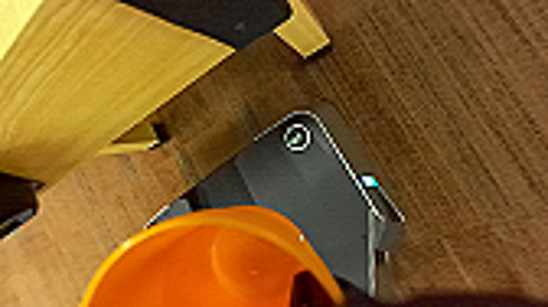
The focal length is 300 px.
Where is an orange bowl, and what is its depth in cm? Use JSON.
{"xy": [213, 262], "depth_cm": 16.2}
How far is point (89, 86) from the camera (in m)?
0.206
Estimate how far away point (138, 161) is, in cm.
122.2
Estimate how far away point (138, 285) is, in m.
0.139
